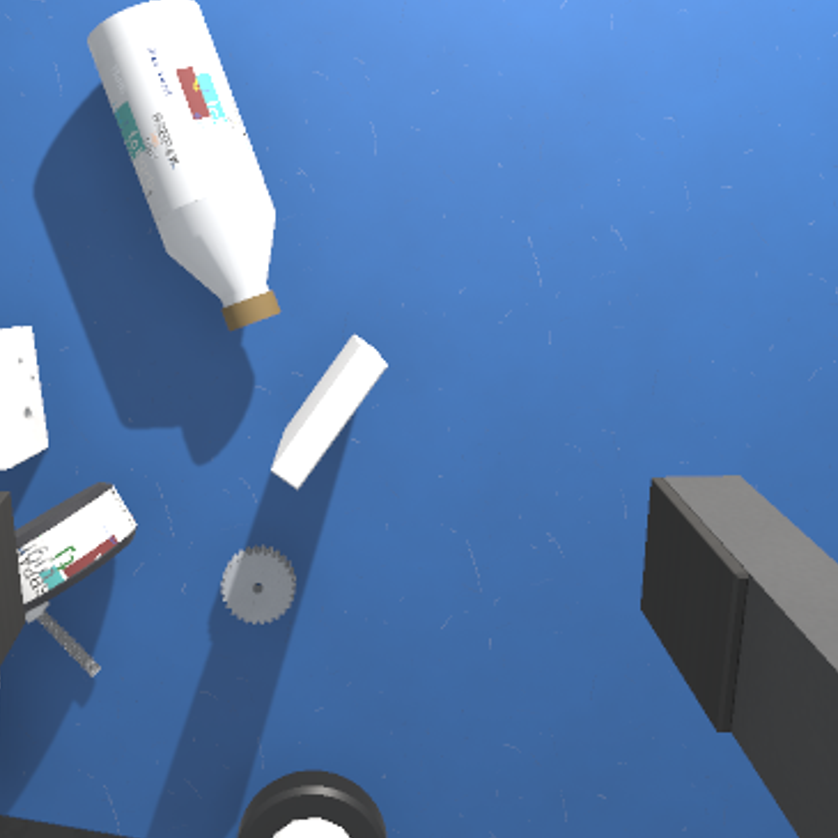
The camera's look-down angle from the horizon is 80 deg.
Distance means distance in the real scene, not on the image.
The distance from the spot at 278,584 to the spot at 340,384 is 17.0 centimetres.
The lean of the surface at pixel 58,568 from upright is 71 deg.
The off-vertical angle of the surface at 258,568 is 88 deg.
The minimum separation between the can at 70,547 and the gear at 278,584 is 5.6 centimetres.
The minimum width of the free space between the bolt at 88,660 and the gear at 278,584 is 8.3 centimetres.
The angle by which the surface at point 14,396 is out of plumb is 0 deg.
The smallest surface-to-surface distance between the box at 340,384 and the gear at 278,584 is 6.4 centimetres.
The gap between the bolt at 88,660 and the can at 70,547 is 1.2 centimetres.
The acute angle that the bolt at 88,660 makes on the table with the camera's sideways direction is 48 deg.
